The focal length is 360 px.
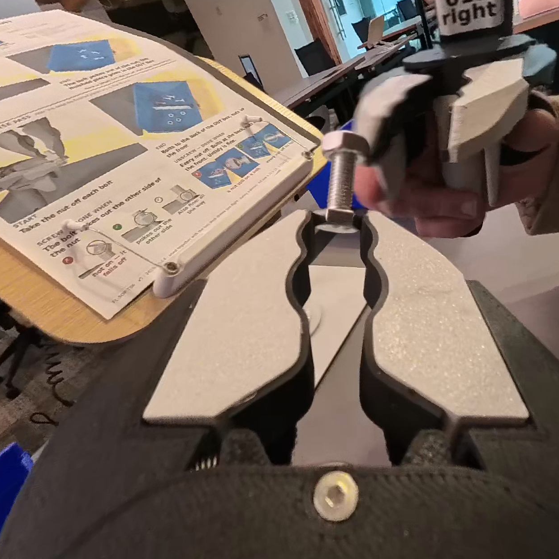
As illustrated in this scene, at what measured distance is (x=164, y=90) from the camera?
0.410m

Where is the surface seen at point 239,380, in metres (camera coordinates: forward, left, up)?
(0.073, 0.007, -0.018)

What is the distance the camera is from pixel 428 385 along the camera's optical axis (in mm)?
66

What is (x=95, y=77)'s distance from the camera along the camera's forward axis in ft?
1.318

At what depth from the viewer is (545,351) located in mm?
68

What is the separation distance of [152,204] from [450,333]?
307mm

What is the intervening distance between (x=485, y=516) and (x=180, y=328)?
0.213ft

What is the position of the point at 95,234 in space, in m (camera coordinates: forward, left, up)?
(0.310, 0.140, 0.038)

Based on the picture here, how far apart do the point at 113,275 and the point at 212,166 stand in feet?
0.468

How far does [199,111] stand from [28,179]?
17.3 cm

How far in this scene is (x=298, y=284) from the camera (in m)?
0.096

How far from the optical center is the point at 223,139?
0.389 m

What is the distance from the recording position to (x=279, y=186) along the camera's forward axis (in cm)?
34.7

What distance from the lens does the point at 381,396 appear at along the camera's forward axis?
0.070 metres

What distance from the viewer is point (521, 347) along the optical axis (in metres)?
0.069

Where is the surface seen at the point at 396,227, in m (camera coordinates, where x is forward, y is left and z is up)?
(0.109, -0.038, 0.017)
